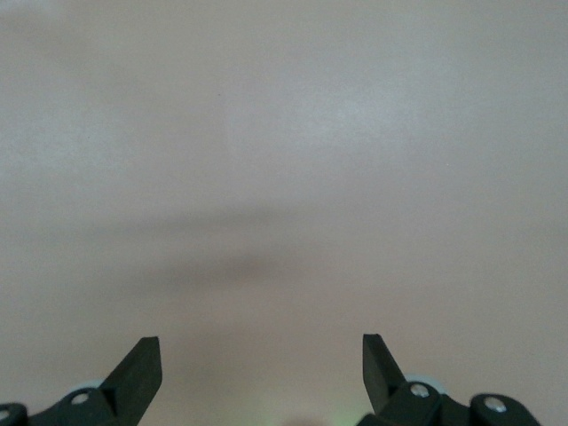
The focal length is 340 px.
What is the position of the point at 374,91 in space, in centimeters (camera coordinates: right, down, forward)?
(15.3, -21.3, 59.4)

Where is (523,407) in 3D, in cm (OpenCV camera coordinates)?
(6.6, 5.4, 9.4)

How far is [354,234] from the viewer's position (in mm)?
634

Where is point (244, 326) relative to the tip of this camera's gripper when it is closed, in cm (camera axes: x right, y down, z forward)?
(-7.0, 15.8, 50.5)

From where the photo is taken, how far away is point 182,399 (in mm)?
698

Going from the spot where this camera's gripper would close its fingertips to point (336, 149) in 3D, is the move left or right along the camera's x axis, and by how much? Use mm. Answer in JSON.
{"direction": "right", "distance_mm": 101}

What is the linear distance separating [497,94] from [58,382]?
1.007 meters

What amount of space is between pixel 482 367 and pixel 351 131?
52.6 cm

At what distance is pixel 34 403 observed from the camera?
708 mm

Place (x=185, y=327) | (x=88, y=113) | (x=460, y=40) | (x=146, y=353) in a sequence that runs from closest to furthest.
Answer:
1. (x=146, y=353)
2. (x=460, y=40)
3. (x=88, y=113)
4. (x=185, y=327)

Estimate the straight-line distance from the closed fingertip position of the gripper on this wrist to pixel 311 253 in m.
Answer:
0.482

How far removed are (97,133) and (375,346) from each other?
0.647m

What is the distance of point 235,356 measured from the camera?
0.680 m

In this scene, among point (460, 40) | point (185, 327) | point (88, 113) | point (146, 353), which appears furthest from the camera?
point (185, 327)

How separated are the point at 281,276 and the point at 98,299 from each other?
36.4 cm

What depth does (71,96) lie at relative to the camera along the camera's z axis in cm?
61.1

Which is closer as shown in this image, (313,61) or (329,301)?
(313,61)

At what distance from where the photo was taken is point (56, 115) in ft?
2.025

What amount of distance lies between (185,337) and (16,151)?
18.55 inches

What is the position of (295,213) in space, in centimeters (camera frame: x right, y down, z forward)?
(1.6, -0.2, 63.1)

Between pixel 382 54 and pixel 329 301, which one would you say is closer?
pixel 382 54

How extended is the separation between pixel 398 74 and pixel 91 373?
32.47 inches

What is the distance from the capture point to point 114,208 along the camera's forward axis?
641 mm

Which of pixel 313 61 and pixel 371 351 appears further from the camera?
pixel 313 61

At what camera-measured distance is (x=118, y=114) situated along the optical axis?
61.3 cm

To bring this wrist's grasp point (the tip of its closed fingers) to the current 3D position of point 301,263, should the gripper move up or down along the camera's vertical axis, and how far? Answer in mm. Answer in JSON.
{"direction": "down", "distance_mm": 32}

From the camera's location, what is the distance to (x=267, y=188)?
2.053ft
